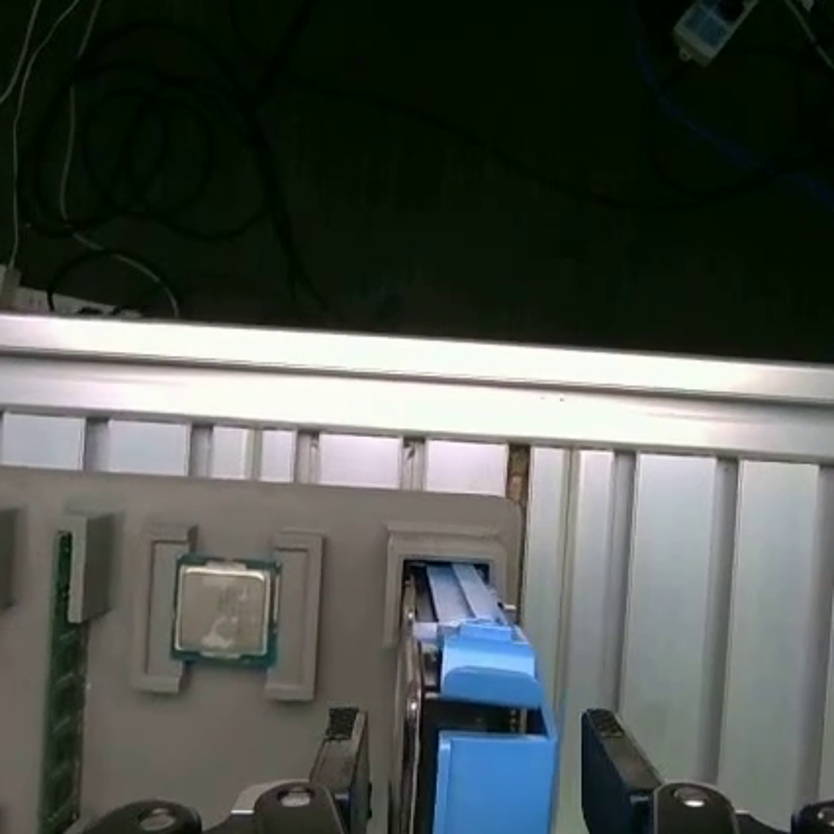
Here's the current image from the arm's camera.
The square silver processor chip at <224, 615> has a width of 34 mm.
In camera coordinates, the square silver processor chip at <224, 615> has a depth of 270 mm.
